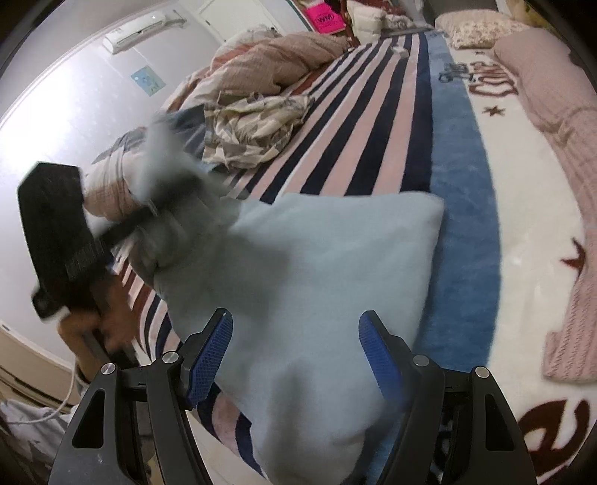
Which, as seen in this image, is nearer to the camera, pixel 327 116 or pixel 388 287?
pixel 388 287

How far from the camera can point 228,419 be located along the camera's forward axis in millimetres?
162

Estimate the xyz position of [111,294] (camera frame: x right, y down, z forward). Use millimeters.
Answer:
(-153, 34, 147)

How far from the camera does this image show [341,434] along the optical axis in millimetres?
111

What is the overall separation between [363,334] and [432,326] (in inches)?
2.33

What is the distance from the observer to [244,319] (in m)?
0.206

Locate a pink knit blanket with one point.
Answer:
(560, 112)

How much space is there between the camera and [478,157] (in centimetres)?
16.7

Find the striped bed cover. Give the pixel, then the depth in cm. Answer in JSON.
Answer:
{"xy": [373, 112], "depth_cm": 32.1}

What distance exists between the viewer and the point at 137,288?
0.427 meters

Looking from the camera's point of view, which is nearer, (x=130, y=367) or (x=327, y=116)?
(x=130, y=367)

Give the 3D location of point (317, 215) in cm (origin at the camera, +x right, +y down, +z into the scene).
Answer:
(2.5, -3.9, 23.0)

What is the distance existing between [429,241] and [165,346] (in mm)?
338

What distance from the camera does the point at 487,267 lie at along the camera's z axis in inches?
4.82

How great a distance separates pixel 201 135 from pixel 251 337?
0.505 m

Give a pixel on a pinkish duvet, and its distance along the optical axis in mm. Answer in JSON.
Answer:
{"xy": [280, 60], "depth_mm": 618}

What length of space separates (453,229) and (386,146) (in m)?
0.156

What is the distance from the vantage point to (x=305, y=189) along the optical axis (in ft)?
0.939

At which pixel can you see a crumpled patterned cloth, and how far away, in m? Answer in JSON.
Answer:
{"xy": [254, 131], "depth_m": 0.377}

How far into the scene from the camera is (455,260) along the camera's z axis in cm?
14.1

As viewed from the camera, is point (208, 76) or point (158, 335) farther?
point (208, 76)
